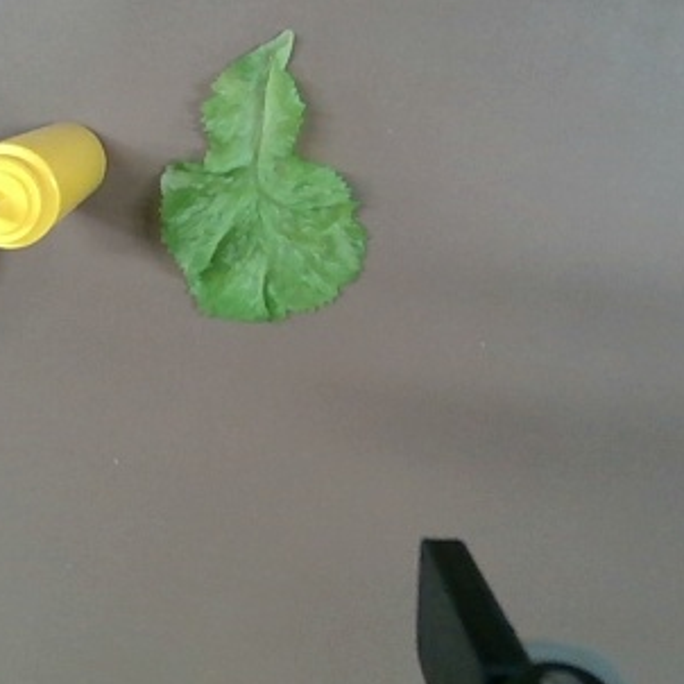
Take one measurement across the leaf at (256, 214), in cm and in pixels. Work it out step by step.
Real span ≈ 14.0 cm
Edge pixels: (212, 93), (293, 312)
Apparent span = √((293 − 212)² + (312 − 93)²) = 233 px
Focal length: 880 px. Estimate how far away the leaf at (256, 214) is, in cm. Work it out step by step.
Depth = focal length × real span / apparent span = 880 × 14.0 / 233 = 52.9 cm
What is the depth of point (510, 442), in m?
0.549
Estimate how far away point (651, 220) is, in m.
0.517
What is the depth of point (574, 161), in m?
0.513
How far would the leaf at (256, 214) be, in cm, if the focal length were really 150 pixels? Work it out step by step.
Depth = focal length × real span / apparent span = 150 × 14.0 / 233 = 9.0 cm
